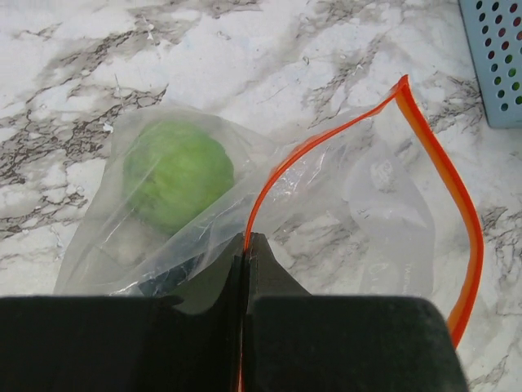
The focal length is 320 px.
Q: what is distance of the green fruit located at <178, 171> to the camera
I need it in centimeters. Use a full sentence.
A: In camera coordinates, the green fruit located at <178, 171> has a depth of 20.2 cm.
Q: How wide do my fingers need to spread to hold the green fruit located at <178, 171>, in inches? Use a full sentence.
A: The width of the green fruit located at <178, 171> is 2.9 in.
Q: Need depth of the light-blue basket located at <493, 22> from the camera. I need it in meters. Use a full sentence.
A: The light-blue basket located at <493, 22> lies at roughly 0.333 m from the camera.
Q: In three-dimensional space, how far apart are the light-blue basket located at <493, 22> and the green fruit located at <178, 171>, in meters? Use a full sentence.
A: A straight line from the light-blue basket located at <493, 22> to the green fruit located at <178, 171> would be 0.365 m long.
